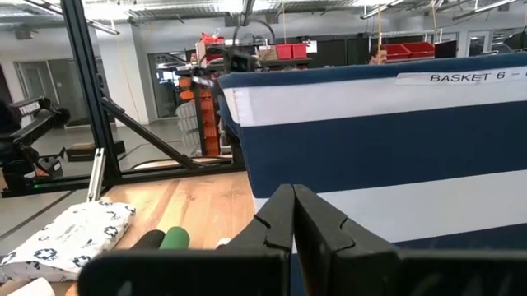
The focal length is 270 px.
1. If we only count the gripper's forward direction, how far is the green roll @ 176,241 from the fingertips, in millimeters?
223 mm from the fingertips.
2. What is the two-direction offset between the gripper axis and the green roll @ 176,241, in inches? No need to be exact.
Move the gripper 6 in left and 8 in down.
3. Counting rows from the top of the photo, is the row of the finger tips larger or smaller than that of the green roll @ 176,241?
The row number is smaller for the finger tips.
